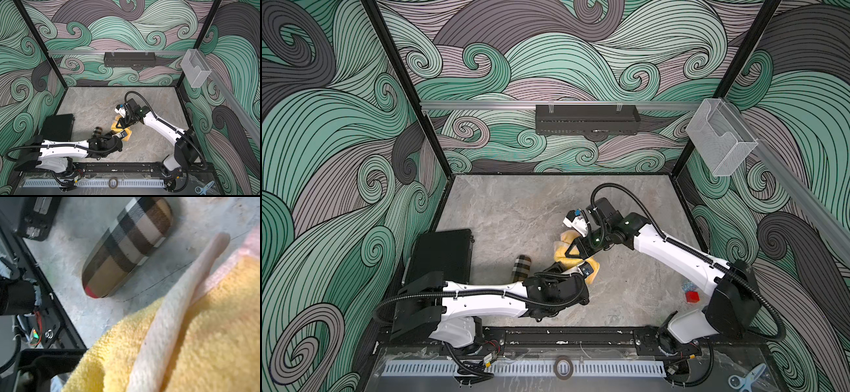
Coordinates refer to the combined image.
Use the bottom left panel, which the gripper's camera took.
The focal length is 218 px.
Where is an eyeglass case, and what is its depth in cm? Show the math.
Position in the image: (128, 245)
Endpoints: (85, 293), (165, 199)
Span in the image = √((165 − 85)² + (293 − 199)²) = 123 px
Real span ≈ 16.2 cm
Distance from the camera = focal length × real span ÷ span in the image = 218 × 16.2 ÷ 123 = 28.7 cm
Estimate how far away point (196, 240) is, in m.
0.259
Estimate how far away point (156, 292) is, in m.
0.290
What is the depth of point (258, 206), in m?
0.222
